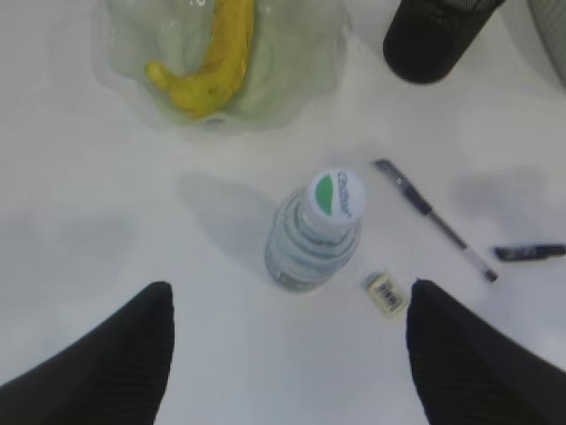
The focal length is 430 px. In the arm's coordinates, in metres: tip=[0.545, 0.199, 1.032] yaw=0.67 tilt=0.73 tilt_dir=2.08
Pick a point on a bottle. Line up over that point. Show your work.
Bottle: at (313, 241)
Spot straight below the gripper: (242, 343)
Offset right in the picture ≈ 0.032 m
Offset up in the picture ≈ 0.051 m
Picture right, in the arm's axes = (cos(yaw), sin(yaw)) = (cos(0.67), sin(0.67)) = (0.784, 0.621)
Picture up, in the arm's axes = (-sin(yaw), cos(yaw)) = (-0.621, 0.784)
Move = offset right × picture right + offset up × picture up = 0.032 × (0.784, 0.621) + 0.051 × (-0.621, 0.784) = (-0.007, 0.060) m
Goal = tip + move = (0.545, 0.199) + (-0.007, 0.060) = (0.538, 0.259) m
Length of the move = √((-0.007)² + 0.060²) = 0.060 m
Lined up to begin with (within 0.02 m)? 0.060 ≥ 0.02, so no
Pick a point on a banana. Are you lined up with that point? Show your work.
Banana: at (201, 93)
Spot straight below the gripper: (242, 343)
Offset right in the picture ≈ -0.044 m
Offset up in the picture ≈ 0.191 m
Picture right, in the arm's axes = (cos(yaw), sin(yaw)) = (cos(0.67), sin(0.67)) = (0.784, 0.621)
Picture up, in the arm's axes = (-sin(yaw), cos(yaw)) = (-0.621, 0.784)
Move = offset right × picture right + offset up × picture up = -0.044 × (0.784, 0.621) + 0.191 × (-0.621, 0.784) = (-0.153, 0.122) m
Goal = tip + move = (0.545, 0.199) + (-0.153, 0.122) = (0.392, 0.321) m
Length of the move = √((-0.153)² + 0.122²) = 0.196 m
Lined up (within 0.02 m)? 0.196 ≥ 0.02, so no
